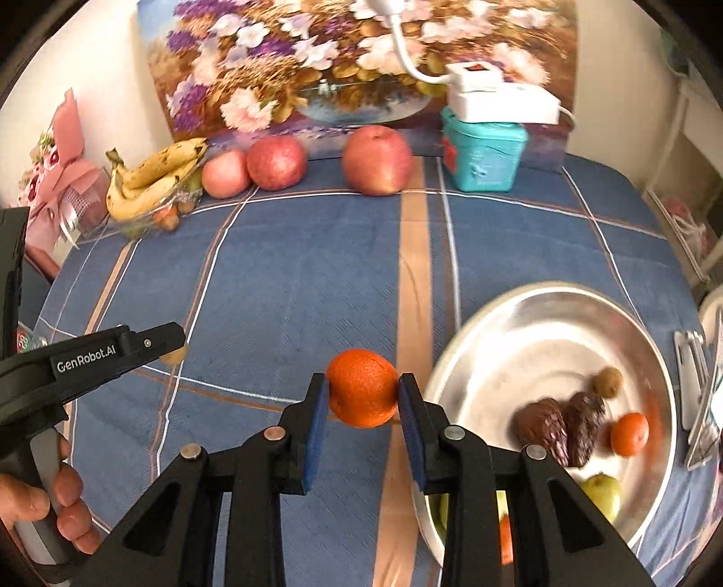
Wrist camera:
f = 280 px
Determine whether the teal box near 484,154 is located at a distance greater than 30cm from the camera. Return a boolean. False
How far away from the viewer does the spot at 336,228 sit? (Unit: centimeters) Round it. 25cm.
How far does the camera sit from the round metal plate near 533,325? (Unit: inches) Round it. 7in.
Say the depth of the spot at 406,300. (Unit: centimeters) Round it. 21cm.
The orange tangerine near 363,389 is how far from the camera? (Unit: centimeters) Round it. 11cm.
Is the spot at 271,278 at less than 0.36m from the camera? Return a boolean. True
